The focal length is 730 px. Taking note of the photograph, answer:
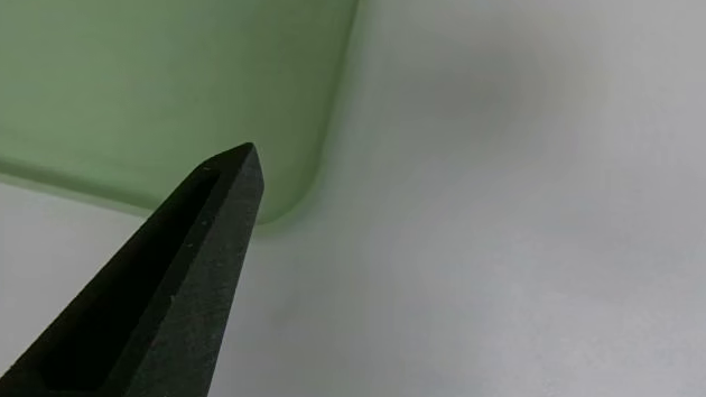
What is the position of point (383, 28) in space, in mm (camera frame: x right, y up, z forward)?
(14, 70, 304)

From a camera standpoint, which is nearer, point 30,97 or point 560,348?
point 560,348

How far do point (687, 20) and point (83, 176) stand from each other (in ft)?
0.844

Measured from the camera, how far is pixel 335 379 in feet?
0.989

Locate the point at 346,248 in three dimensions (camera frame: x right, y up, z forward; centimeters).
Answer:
(-0.1, -2.0, 30.3)

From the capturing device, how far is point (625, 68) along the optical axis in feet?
0.945

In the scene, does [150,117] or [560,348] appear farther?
[150,117]

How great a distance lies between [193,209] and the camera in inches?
4.17

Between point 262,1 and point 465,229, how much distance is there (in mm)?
125

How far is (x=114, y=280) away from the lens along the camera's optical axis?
0.092 m

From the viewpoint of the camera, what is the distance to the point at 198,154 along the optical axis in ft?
1.020

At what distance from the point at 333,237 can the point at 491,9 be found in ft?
0.376

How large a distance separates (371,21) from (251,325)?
13.4cm

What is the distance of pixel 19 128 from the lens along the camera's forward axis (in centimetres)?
32.3

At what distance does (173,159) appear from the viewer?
1.025 ft

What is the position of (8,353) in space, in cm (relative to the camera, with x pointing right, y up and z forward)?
(-13.8, -6.3, 32.2)

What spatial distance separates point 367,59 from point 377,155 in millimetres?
40

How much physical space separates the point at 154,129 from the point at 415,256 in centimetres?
11.8

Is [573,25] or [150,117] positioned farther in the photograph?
[150,117]

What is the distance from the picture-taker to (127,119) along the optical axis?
316 millimetres

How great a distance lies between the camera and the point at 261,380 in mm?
306
